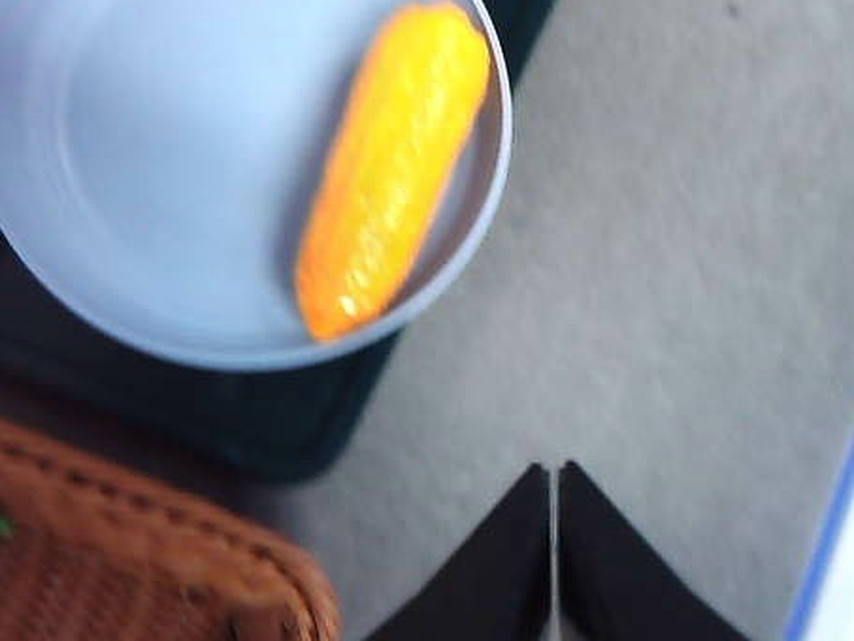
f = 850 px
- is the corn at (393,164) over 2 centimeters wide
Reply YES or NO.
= YES
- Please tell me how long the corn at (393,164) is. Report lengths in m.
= 0.146
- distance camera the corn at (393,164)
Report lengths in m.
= 0.335
